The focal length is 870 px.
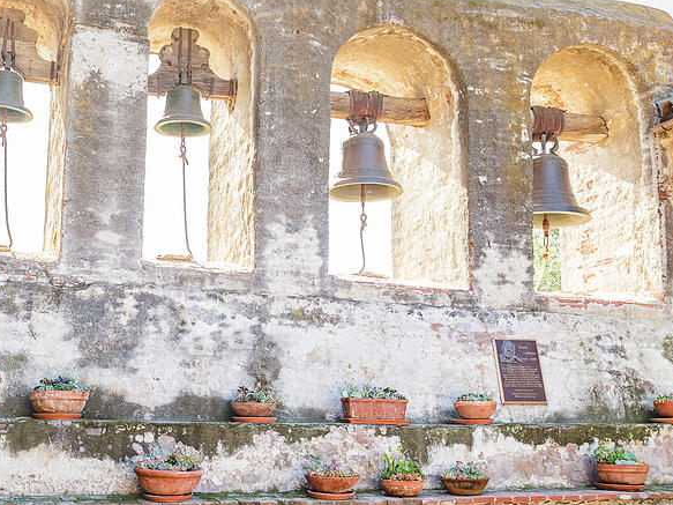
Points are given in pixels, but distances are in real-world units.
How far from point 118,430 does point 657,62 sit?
21.0 ft

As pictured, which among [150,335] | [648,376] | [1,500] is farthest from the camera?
[648,376]

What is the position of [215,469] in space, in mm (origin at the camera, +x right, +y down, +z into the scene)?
(-847, 1513, 6023)

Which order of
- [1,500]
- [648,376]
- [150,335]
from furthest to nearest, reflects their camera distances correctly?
[648,376]
[150,335]
[1,500]

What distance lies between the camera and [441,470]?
6676mm

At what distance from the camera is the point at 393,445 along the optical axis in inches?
259

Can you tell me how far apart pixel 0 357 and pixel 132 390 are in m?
0.95

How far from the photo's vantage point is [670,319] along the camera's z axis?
8271 mm

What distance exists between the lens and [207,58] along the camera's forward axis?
7791 mm

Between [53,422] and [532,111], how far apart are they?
5.47 meters

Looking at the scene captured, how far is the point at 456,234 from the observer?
7.94m

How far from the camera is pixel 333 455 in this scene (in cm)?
639

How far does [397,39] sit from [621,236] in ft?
9.89

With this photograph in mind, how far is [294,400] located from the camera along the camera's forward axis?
6723 mm

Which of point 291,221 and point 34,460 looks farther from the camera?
point 291,221

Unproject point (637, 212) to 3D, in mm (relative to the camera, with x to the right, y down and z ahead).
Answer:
(2938, -397, 8659)

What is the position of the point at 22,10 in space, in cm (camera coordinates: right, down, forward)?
(-274, -211, 740)

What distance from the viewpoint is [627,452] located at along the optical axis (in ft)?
23.5

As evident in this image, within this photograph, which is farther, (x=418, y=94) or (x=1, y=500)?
(x=418, y=94)

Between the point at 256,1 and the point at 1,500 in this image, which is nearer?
the point at 1,500

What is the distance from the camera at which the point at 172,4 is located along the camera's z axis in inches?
294

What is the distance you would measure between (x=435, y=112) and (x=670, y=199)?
2.38m

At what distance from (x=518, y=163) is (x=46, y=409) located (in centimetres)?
468
